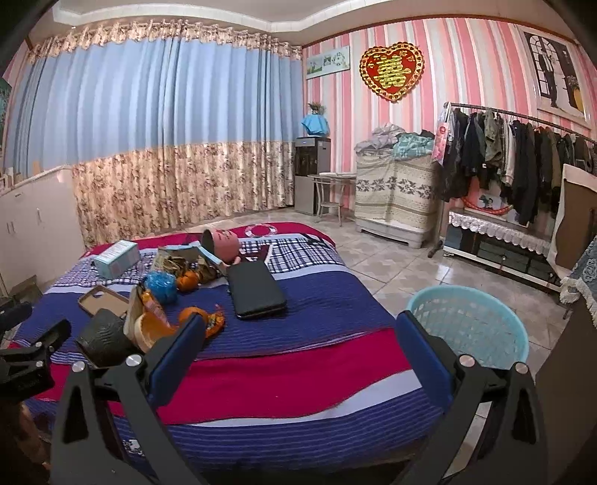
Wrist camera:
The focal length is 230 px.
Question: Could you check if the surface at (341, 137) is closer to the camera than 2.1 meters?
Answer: No

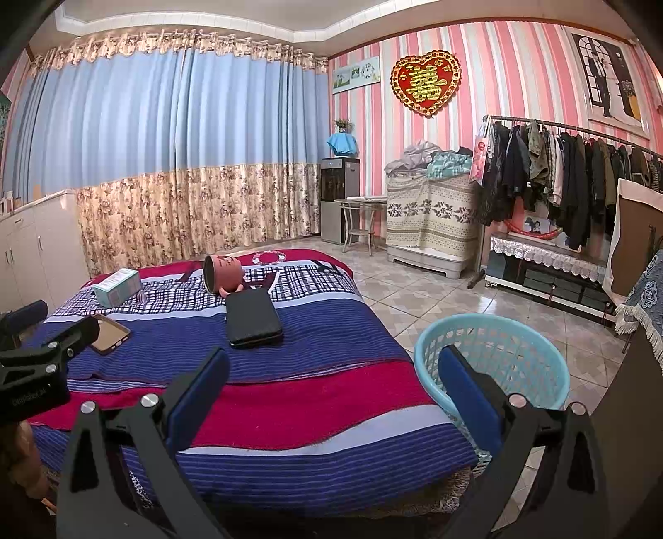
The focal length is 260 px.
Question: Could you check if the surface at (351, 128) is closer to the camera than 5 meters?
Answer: Yes

